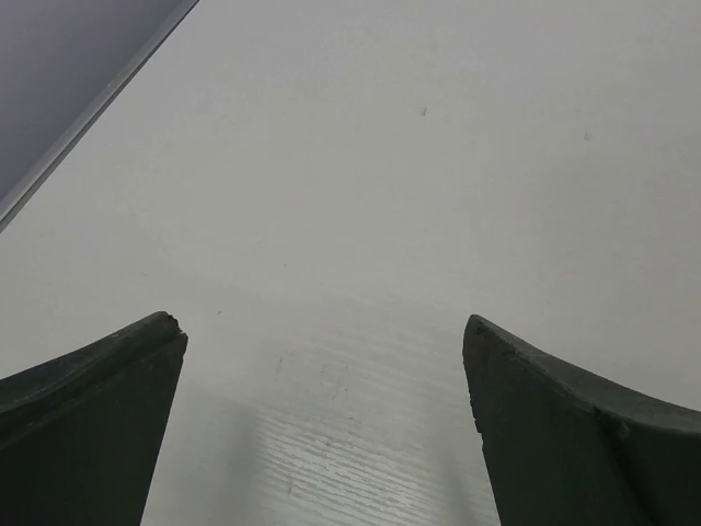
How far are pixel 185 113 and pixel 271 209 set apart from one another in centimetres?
10.1

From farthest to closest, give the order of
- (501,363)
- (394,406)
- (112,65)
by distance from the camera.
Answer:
(112,65) > (394,406) > (501,363)

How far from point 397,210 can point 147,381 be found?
0.16 metres

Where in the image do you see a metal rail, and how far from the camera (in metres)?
(29,186), 0.278 metres

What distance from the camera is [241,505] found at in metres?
0.18

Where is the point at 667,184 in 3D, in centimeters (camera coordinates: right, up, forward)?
(16.4, 4.1, 25.0)

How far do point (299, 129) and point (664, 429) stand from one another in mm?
252

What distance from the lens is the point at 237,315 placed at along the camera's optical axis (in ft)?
0.72

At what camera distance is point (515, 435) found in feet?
0.35

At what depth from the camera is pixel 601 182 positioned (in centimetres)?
25.2

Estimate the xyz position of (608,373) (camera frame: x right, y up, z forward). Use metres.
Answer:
(0.108, -0.046, 0.200)

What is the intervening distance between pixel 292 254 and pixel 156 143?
12.2cm

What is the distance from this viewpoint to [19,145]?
30.8 cm

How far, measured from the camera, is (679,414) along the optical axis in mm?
76

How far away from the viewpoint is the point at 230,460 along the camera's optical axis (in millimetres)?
185

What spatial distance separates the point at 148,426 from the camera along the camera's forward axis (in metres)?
0.12

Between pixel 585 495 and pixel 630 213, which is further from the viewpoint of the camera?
pixel 630 213

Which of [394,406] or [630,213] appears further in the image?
[630,213]
